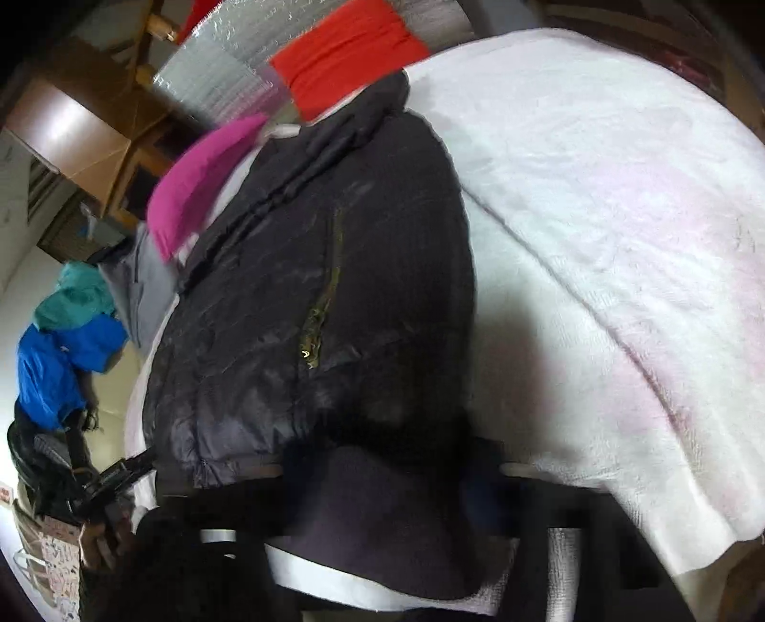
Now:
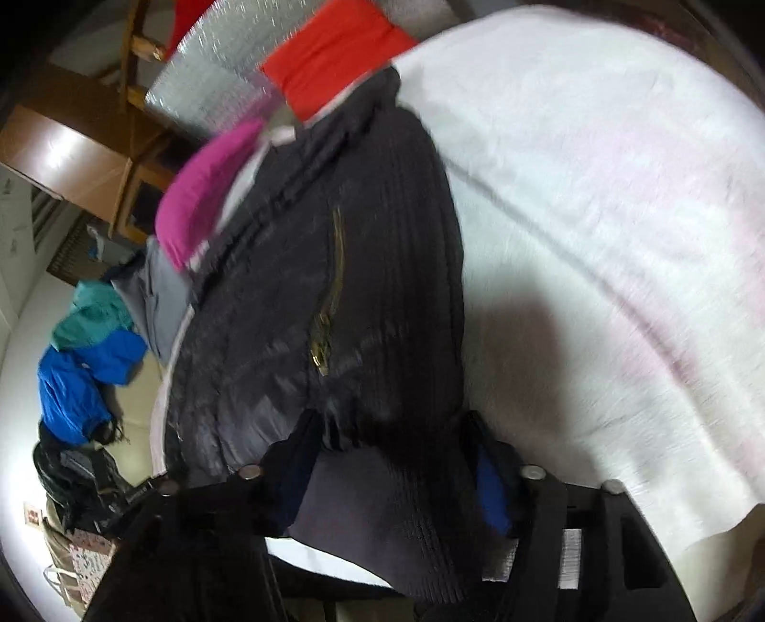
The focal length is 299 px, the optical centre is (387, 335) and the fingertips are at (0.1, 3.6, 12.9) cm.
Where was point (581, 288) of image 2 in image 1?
[588, 331]
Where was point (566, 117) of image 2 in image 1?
[582, 149]
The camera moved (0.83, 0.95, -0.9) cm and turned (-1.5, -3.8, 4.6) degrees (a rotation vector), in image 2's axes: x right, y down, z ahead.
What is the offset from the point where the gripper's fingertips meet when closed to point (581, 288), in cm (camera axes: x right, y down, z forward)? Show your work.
Same point in image 1: (588, 331)
Lens distortion: too large to triangulate
Estimated depth ≈ 11.5 cm
Right of the camera ≈ 8.9 cm
Down from the camera ≈ -2.2 cm
Offset = (right, down, depth) − fingertips = (8.9, -2.2, 11.5) − (0.1, 3.6, 12.9) = (8.8, -5.8, -1.4) cm
Would the fingertips close on that exact spot? no
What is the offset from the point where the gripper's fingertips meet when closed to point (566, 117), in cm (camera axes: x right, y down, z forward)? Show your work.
Same point in image 1: (582, 149)
Lens distortion: large, but it has little effect on this depth
Without the rotation = (582, 149) rotated by (1.5, 3.8, -4.6) degrees = (598, 112)
Parallax in x = 598 − 566 = 32 px
Pixels from centre = 598 − 387 = 211 px
Depth = (focal length × move right − pixels from centre × move ahead) / parallax = (299 × 0.83 − 211 × (-0.9)) / 32 = (248.17 − (-189.9)) / 32 = 438.07 / 32 = 13.7 cm
Right of the camera ≈ 12.5 cm
Down from the camera ≈ -15.2 cm
Offset = (right, down, depth) − fingertips = (12.5, -15.2, 13.7) − (0.1, 3.6, 12.9) = (12.4, -18.8, 0.8) cm
Would the fingertips close on that exact spot? no
